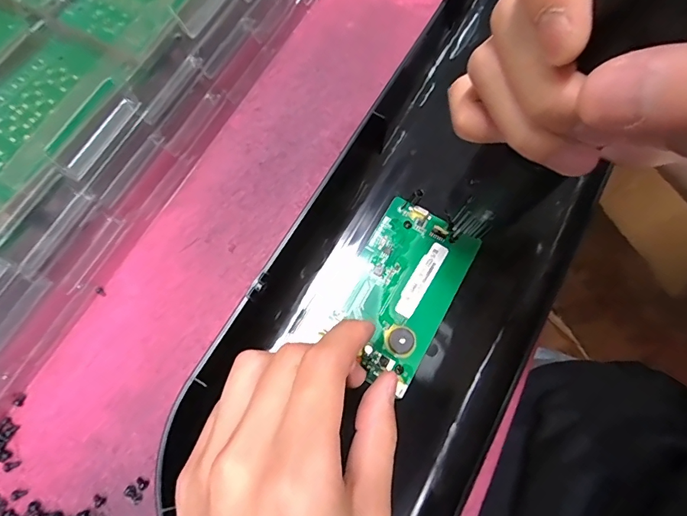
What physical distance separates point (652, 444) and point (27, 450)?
44.9 cm

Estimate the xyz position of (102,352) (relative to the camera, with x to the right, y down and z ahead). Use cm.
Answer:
(-13.7, 5.4, 24.5)

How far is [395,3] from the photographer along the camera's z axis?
32.9cm

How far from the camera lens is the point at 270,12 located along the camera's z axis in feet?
1.00

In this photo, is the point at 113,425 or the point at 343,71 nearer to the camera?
the point at 113,425

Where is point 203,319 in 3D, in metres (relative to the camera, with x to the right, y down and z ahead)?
(-0.082, 0.036, 0.253)

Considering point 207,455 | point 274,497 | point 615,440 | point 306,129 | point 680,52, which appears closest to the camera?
point 680,52

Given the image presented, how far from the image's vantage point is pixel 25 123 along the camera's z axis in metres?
0.23

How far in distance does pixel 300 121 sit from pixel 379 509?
0.774 feet

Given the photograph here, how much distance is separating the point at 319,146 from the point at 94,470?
0.23 meters

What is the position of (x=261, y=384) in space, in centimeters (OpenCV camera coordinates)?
(-3.1, 4.8, 16.4)

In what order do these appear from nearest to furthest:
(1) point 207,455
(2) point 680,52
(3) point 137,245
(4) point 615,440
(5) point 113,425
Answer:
(2) point 680,52 → (1) point 207,455 → (5) point 113,425 → (3) point 137,245 → (4) point 615,440

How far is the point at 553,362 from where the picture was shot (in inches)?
17.90

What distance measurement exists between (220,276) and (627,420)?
378 millimetres

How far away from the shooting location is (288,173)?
28.5 centimetres

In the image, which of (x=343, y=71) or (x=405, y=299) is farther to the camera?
(x=343, y=71)

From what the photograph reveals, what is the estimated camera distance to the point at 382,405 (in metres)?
0.19

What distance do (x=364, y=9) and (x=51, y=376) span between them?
0.32 meters

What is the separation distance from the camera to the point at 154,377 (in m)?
0.24

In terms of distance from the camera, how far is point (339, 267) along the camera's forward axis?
0.853 feet

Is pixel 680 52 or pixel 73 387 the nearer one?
pixel 680 52

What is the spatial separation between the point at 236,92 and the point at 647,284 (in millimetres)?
560

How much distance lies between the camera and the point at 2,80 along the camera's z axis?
0.24 m
